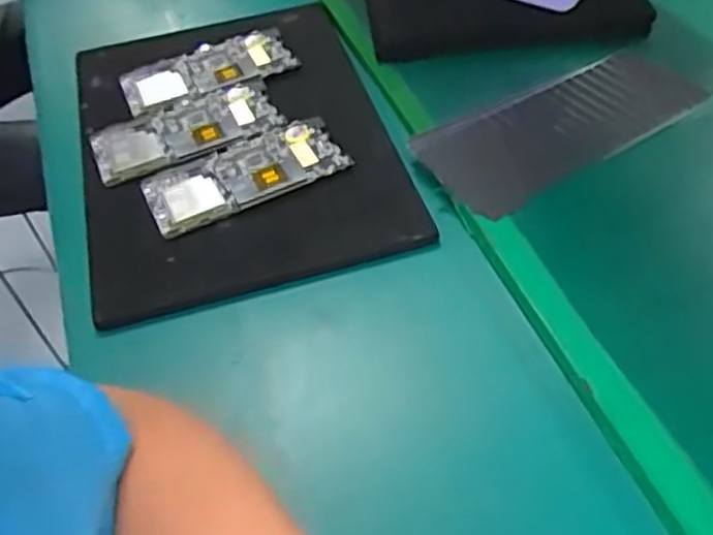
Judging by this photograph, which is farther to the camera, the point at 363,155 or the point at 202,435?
the point at 363,155

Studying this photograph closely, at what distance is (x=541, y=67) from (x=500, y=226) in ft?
0.731

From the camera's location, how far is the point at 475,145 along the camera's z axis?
0.588m

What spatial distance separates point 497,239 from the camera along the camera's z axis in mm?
503

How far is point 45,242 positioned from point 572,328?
107.4 centimetres

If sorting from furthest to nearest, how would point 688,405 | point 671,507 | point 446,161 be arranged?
point 446,161 > point 688,405 > point 671,507

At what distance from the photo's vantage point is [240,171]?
55.0cm

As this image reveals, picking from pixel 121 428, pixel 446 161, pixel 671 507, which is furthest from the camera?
pixel 446 161

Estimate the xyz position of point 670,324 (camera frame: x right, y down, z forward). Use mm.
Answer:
(206, 38, 473)

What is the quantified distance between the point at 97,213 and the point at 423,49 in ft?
1.017

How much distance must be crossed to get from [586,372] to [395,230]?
0.549 ft

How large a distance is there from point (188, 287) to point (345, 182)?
14.4 cm

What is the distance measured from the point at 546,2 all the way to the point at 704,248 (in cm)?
27.6

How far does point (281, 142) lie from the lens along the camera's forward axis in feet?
1.876

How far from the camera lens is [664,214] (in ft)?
1.642

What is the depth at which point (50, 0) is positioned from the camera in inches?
30.22

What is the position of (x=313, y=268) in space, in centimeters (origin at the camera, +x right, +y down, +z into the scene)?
(-3.0, 0.0, 50.7)

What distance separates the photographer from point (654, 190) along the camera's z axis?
20.18 inches

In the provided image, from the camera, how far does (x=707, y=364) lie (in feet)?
1.526

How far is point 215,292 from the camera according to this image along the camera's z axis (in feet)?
1.624

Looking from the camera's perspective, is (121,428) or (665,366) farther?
(665,366)

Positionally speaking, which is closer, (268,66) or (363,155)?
(363,155)

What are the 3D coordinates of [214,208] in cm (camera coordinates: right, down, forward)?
(-10.4, -4.3, 52.6)
